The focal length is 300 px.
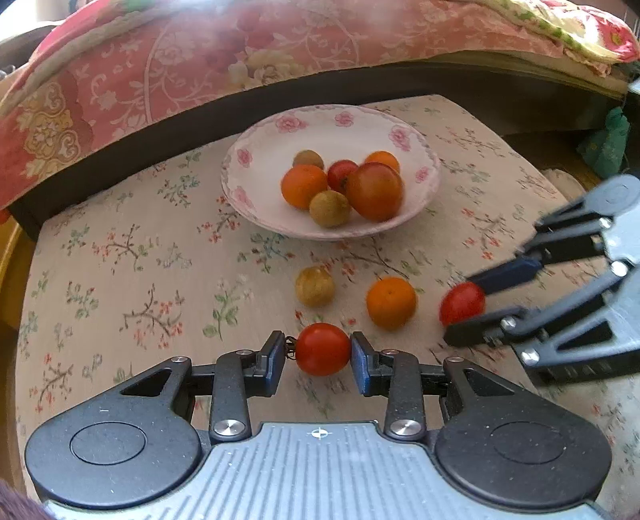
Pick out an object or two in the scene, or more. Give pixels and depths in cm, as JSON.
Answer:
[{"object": "brown longan", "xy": [315, 286], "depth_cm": 18.2}, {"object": "round red tomato", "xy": [322, 349], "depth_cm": 13.8}, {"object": "orange tangerine", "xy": [391, 303], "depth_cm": 16.9}, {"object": "floral cloth", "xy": [120, 248], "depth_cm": 22.8}, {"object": "large red-orange tomato", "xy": [374, 191], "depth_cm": 19.2}, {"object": "flowered white plate", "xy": [416, 140], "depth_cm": 24.3}]

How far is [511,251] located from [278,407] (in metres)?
0.212

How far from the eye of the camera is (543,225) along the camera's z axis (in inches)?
5.91

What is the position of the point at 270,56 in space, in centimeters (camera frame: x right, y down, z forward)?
(-5.3, -23.2, 26.1)

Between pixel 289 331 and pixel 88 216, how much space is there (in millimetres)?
266

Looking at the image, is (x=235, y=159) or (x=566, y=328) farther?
(x=235, y=159)

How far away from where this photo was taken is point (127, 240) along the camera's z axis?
23.3 cm

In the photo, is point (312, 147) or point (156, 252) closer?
point (156, 252)

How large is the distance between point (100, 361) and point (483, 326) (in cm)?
25.1

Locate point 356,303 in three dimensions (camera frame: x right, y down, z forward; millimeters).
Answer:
(24, 22, 195)

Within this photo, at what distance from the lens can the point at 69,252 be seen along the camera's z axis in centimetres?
22.8

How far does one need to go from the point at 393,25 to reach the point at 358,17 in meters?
0.048

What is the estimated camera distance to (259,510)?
3.9 centimetres

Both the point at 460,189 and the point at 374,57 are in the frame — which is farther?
the point at 374,57

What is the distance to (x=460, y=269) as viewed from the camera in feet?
0.673

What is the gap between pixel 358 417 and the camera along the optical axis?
15.4cm

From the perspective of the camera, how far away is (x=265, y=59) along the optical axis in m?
0.261

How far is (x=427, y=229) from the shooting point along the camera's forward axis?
0.226 meters
